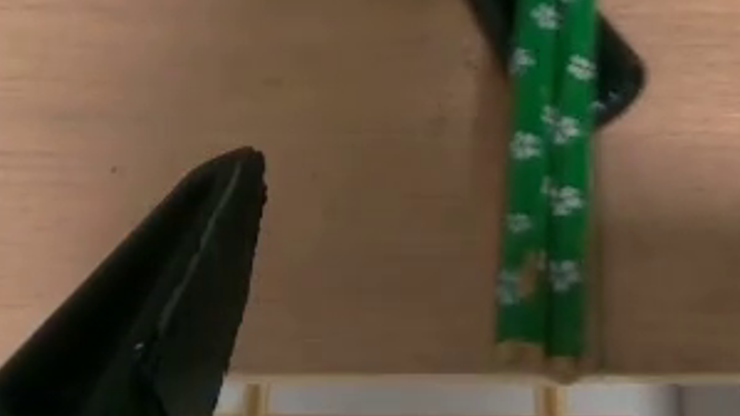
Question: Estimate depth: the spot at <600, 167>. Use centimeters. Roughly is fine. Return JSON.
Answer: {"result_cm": 18}

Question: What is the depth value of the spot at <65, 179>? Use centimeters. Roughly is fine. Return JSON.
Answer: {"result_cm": 19}

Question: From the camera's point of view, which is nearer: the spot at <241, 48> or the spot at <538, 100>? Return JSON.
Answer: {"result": "spot at <538, 100>"}

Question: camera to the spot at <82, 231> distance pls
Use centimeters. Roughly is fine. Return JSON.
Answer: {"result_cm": 18}

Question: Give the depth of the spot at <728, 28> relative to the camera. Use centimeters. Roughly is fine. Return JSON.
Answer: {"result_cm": 19}

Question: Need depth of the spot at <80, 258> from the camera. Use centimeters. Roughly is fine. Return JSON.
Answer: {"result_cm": 18}

